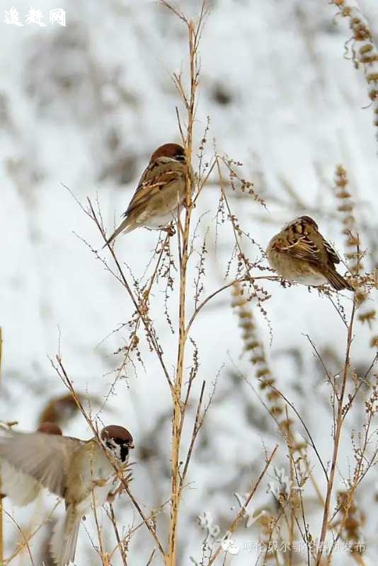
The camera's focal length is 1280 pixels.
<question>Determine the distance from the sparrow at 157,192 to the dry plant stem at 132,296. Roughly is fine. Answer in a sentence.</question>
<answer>The segment joining the sparrow at 157,192 and the dry plant stem at 132,296 has a length of 0.3 m.</answer>
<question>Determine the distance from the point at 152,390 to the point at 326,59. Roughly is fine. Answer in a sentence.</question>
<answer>The segment joining the point at 152,390 and the point at 326,59 has a length of 0.6 m.</answer>
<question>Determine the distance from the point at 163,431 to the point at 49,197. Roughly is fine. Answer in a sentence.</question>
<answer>The segment joining the point at 163,431 and the point at 49,197 has a length of 0.4 m.</answer>
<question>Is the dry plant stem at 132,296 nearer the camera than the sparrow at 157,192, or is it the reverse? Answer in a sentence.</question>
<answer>In the depth comparison of the dry plant stem at 132,296 and the sparrow at 157,192, the closer one is the dry plant stem.</answer>
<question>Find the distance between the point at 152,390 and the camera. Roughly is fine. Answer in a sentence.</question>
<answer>The depth at the point at 152,390 is 1.7 m.</answer>
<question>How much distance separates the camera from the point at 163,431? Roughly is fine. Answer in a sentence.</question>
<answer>The point at 163,431 lies at roughly 1.7 m from the camera.</answer>
